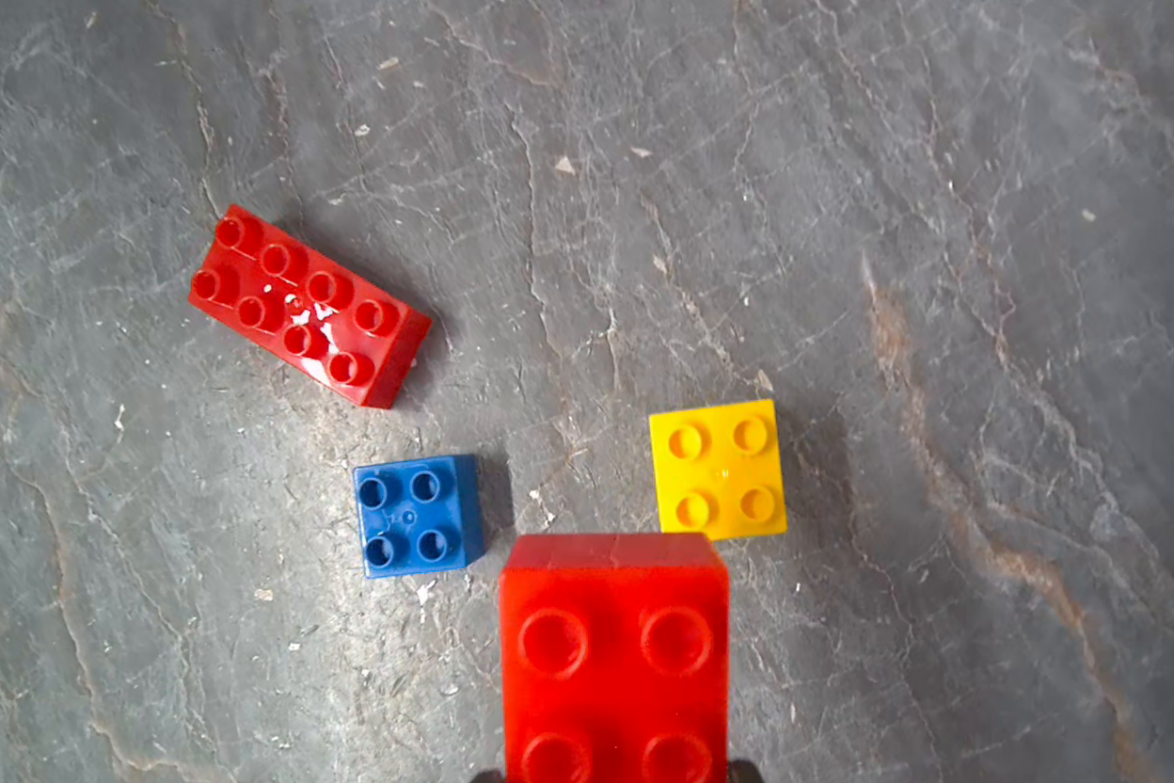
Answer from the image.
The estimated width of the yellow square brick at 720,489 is 3 cm.
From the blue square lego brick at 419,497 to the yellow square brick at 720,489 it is 9 cm.
